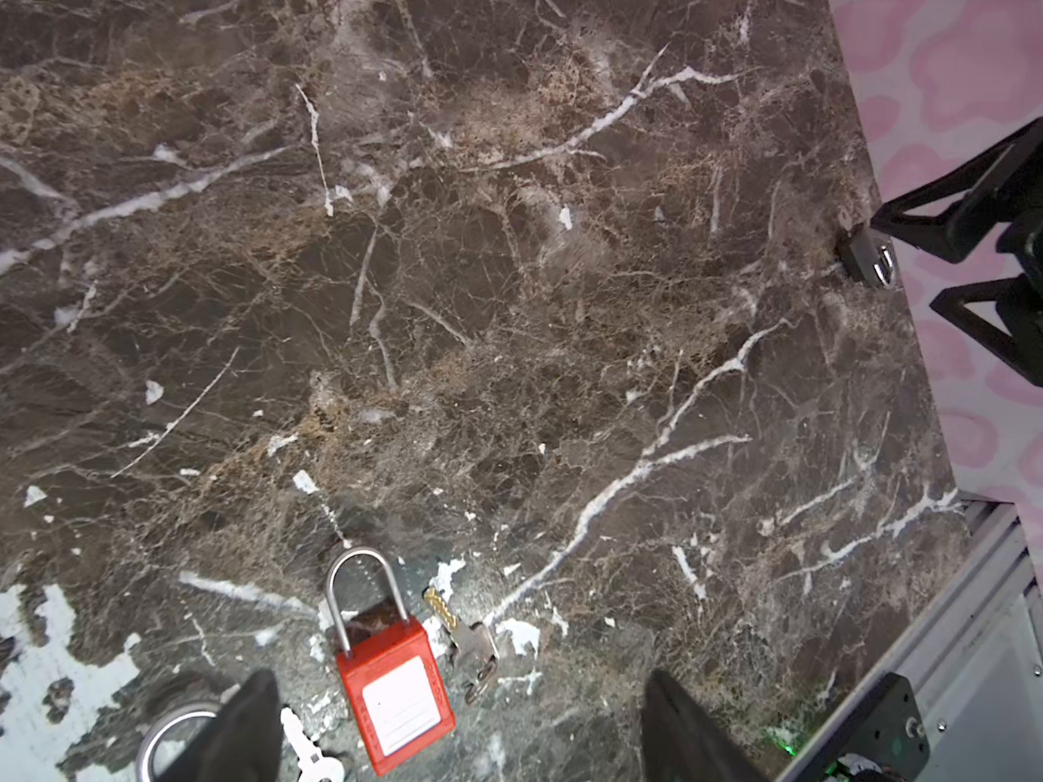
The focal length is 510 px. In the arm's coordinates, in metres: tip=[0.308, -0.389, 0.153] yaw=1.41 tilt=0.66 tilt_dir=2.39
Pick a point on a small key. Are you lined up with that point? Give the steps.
Small key: at (322, 771)
Going straight down, the gripper lands at: (324, 555)
Gap right in the picture: about 0.001 m
Gap up in the picture: about -0.087 m
Picture right, in the arm's axes = (cos(yaw), sin(yaw)) = (cos(1.41), sin(1.41)) = (0.160, 0.987)
Picture up, in the arm's axes = (-sin(yaw), cos(yaw)) = (-0.987, 0.160)
Move = gap right * picture right + gap up * picture up = 0.001 * (0.160, 0.987) + (-0.087) * (-0.987, 0.160) = (0.086, -0.013) m
New position = tip + move = (0.308, -0.389) + (0.086, -0.013) = (0.394, -0.402) m
Length of the move = sqrt(0.086^2 + (-0.013)^2) = 0.087 m
Lined up (within 0.02 m)? 0.087 >= 0.02, so no
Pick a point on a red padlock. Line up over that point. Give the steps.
Red padlock: at (388, 670)
Going straight down, the gripper lands at: (324, 555)
Gap right in the picture: about 0.024 m
Gap up in the picture: about -0.044 m
Picture right, in the arm's axes = (cos(yaw), sin(yaw)) = (cos(1.41), sin(1.41)) = (0.160, 0.987)
Picture up, in the arm's axes = (-sin(yaw), cos(yaw)) = (-0.987, 0.160)
Move = gap right * picture right + gap up * picture up = 0.024 * (0.160, 0.987) + (-0.044) * (-0.987, 0.160) = (0.047, 0.017) m
New position = tip + move = (0.308, -0.389) + (0.047, 0.017) = (0.355, -0.372) m
Length of the move = sqrt(0.047^2 + 0.017^2) = 0.050 m
Lined up before the move (within 0.02 m)? 0.050 >= 0.02, so no
